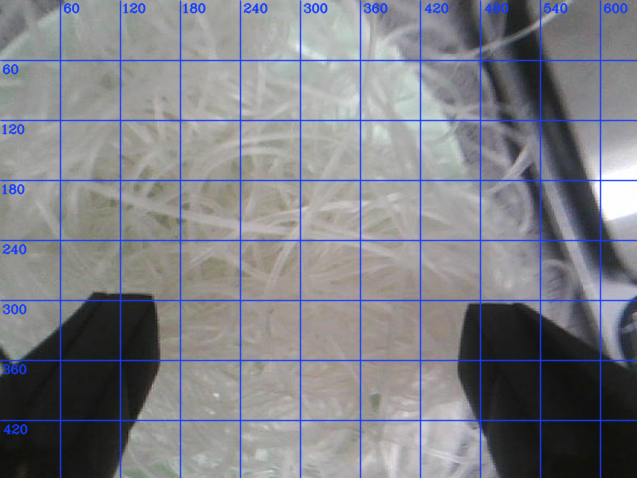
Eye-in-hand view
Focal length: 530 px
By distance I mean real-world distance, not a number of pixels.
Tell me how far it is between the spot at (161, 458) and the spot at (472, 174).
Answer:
16 cm
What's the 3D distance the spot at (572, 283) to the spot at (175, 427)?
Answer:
18 cm
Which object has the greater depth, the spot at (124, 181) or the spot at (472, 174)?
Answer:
the spot at (472, 174)
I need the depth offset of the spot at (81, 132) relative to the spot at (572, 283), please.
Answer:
-6 cm
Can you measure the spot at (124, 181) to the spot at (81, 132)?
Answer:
2 cm
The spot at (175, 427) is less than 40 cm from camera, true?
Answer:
yes
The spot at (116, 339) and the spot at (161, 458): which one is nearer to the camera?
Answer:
the spot at (116, 339)
